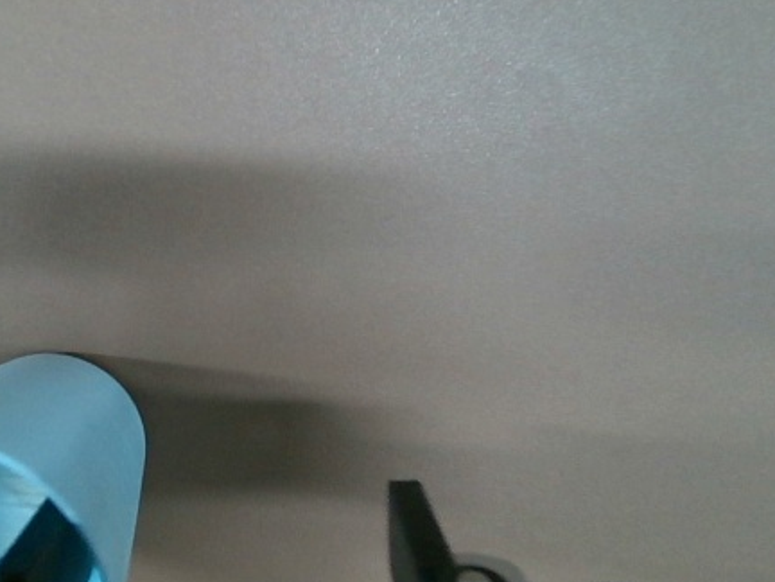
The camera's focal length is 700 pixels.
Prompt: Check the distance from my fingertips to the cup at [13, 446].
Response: 2.1 inches

